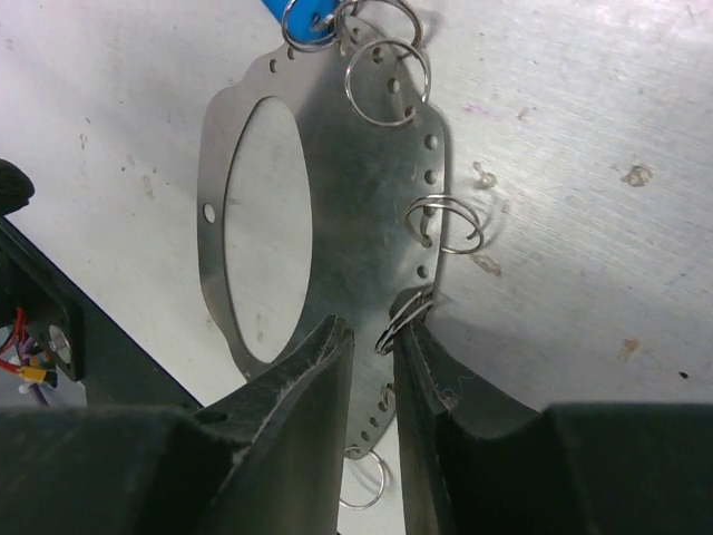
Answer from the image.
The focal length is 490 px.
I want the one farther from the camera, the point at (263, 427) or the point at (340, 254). point at (340, 254)
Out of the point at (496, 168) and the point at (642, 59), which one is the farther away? point at (496, 168)
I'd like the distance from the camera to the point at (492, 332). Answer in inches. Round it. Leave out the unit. 6
